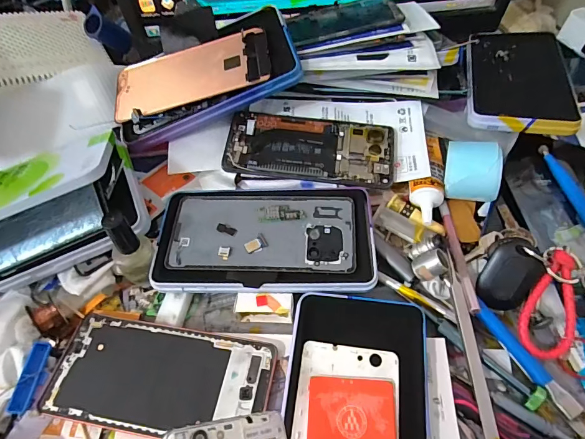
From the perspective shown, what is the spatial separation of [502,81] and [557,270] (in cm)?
22.6

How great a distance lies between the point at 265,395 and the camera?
26.7 centimetres

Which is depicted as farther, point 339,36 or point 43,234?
point 339,36

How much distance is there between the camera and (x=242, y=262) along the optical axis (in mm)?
317

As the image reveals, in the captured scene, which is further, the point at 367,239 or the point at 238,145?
the point at 238,145

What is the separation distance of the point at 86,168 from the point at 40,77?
0.600 feet

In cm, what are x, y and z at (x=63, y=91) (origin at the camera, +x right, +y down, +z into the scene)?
(-23.7, -13.3, 39.3)

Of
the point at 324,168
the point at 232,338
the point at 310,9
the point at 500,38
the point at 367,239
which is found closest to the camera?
the point at 232,338

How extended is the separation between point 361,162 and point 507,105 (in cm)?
16.4

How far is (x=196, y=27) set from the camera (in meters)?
0.397

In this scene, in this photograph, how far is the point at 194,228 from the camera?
13.31 inches

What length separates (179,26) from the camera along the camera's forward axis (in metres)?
0.403

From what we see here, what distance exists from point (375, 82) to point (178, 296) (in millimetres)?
284

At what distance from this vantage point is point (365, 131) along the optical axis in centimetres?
37.0

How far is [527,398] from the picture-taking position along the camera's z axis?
0.265 m

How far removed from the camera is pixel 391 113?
391 mm

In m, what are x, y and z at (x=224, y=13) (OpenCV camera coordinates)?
(-0.074, -0.226, 0.411)

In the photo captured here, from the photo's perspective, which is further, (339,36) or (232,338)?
(339,36)

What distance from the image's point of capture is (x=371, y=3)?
1.343 feet

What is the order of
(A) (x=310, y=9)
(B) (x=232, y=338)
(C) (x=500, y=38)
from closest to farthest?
(B) (x=232, y=338) < (A) (x=310, y=9) < (C) (x=500, y=38)

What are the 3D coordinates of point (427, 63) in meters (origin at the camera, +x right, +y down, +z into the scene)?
(0.132, -0.152, 0.360)

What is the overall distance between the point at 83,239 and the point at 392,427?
0.282m

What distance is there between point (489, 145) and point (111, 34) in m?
0.421
